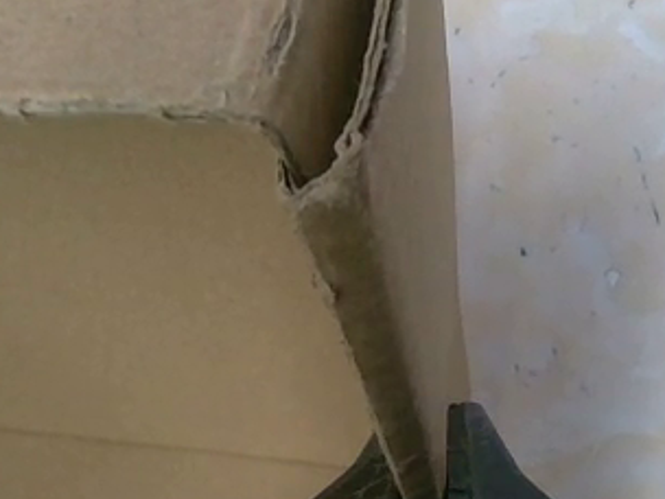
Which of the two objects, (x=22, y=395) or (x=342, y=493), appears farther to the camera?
(x=22, y=395)

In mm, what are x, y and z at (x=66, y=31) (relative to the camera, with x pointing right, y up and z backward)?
(-21, 17, -74)

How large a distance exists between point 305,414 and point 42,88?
0.161 m

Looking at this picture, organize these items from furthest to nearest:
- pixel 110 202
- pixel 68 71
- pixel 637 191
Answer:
pixel 637 191 > pixel 110 202 > pixel 68 71

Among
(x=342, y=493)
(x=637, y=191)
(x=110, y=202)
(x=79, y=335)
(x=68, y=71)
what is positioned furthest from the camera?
(x=637, y=191)

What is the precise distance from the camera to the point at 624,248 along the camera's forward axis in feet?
0.753

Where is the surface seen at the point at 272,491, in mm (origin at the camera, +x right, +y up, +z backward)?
(-16, -67, -238)

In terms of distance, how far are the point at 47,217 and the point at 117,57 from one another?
4.45 inches

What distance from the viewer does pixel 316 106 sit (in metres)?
0.071

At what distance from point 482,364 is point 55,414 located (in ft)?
0.393

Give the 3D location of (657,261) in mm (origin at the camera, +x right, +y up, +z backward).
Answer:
(88, -3, -225)

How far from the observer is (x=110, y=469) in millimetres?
251

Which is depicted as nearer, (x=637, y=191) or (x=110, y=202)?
(x=110, y=202)

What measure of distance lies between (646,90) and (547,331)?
0.076 meters

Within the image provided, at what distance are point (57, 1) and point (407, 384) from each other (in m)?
0.047

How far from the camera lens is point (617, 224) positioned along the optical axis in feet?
0.761

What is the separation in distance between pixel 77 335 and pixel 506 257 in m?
0.115

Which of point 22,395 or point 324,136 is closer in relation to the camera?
point 324,136

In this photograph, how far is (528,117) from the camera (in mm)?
252

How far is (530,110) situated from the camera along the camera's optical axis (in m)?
0.252

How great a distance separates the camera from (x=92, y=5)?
0.250 feet

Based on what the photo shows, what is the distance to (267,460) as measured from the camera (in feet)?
0.798

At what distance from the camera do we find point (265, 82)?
0.065 metres
